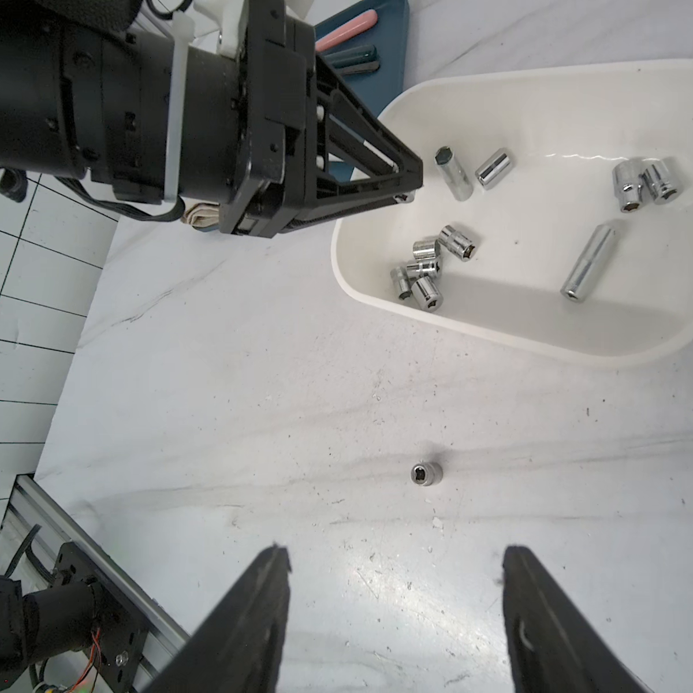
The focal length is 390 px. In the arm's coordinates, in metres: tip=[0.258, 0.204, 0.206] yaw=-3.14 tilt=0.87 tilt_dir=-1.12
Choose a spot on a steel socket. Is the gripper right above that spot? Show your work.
Steel socket: pixel (446, 160)
Going straight down, the gripper lands at: (532, 510)
Gap right in the picture ~ -0.032 m
Gap up in the picture ~ 0.231 m
Picture right, in the arm's axes = (cos(yaw), sin(yaw)) = (cos(-3.14), sin(-3.14)) = (-1.000, -0.002)
Picture up, in the arm's axes = (-sin(yaw), cos(yaw)) = (0.002, -1.000)
Move = gap right * picture right + gap up * picture up = -0.032 * (-1.000, -0.002) + 0.231 * (0.002, -1.000) = (0.032, -0.231) m
Target = tip + move = (0.258, 0.204) + (0.032, -0.231) = (0.290, -0.027) m
Length of the move = sqrt(0.032**2 + (-0.231)**2) = 0.233 m
Lined up (within 0.02 m)? 0.233 >= 0.02, so no
